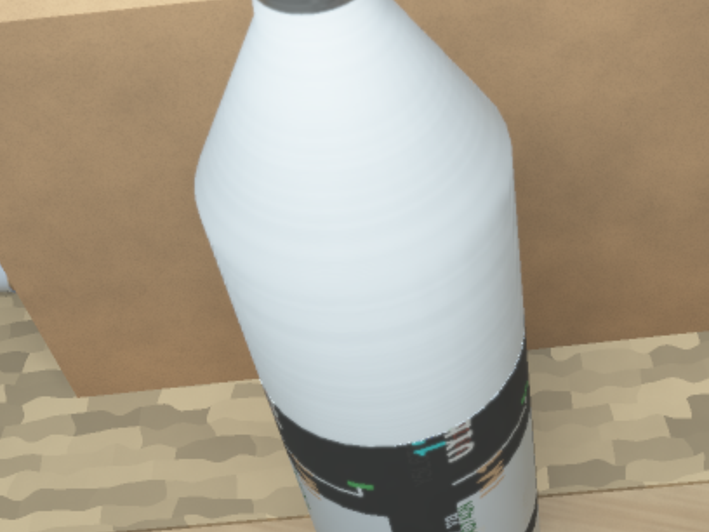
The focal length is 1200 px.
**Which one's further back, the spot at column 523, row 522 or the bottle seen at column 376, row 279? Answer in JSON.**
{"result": "spot at column 523, row 522"}

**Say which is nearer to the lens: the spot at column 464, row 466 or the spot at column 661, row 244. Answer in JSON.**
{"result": "spot at column 464, row 466"}

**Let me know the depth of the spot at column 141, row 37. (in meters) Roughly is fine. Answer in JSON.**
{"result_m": 0.42}

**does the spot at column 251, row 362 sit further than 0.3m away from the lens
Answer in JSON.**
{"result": true}

